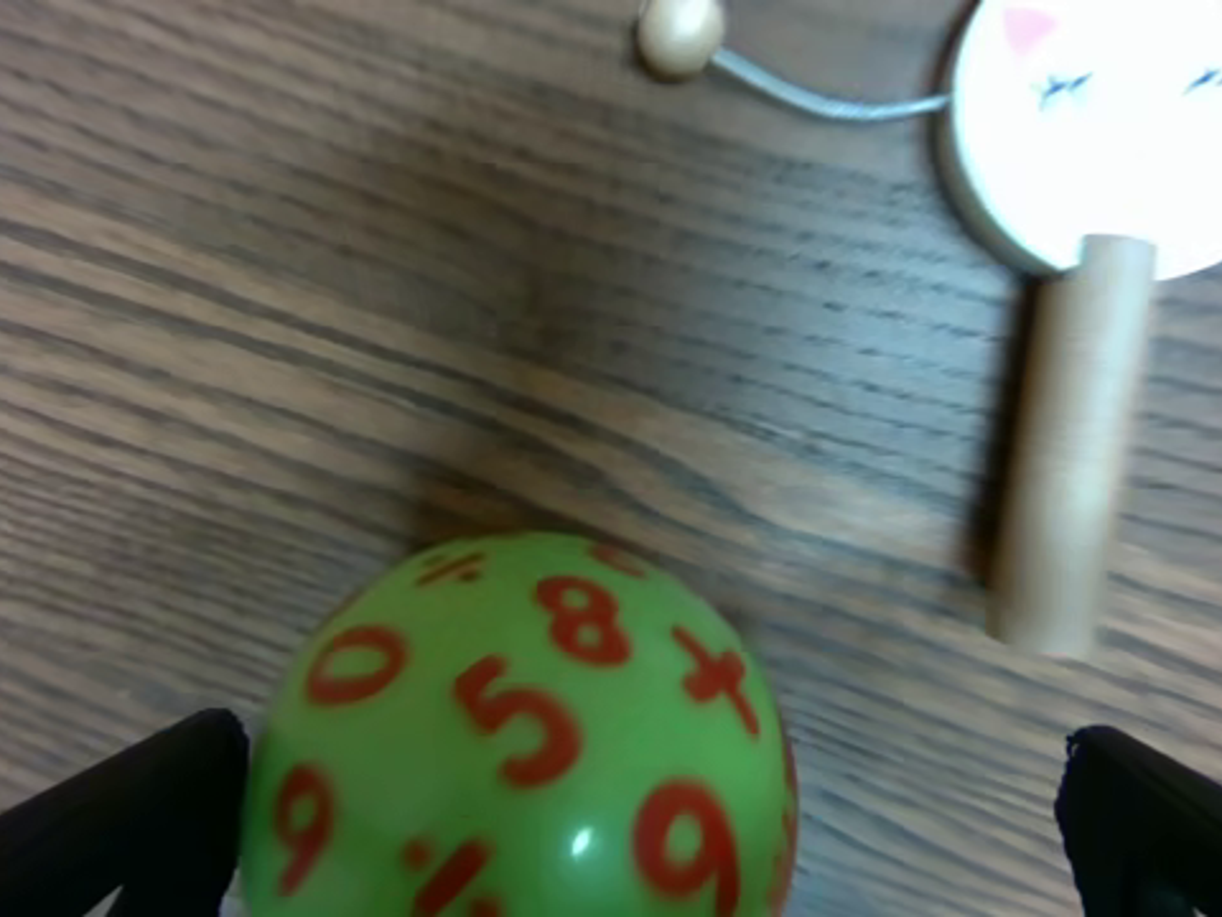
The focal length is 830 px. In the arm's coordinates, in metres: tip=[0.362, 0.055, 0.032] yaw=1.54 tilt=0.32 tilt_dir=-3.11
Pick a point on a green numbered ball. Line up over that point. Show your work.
Green numbered ball: pixel (525, 762)
Where the gripper would land: (653, 753)
Error right in the image ≈ -0.011 m
Error up in the image ≈ 0.009 m
Image right, in the arm's axes = (cos(yaw), sin(yaw)) = (cos(1.54), sin(1.54)) = (0.031, 1.000)
Image up, in the arm's axes = (-sin(yaw), cos(yaw)) = (-1.000, 0.031)
Move = error right × image right + error up × image up = -0.011 × (0.031, 1.000) + 0.009 × (-1.000, 0.031) = (-0.009, -0.011) m
Target = tip + move = (0.362, 0.055) + (-0.009, -0.011) = (0.353, 0.044) m
Distance to move = √((-0.009)² + (-0.011)²) = 0.014 m
Lined up already (within 0.02 m)? 0.014 < 0.02, so yes
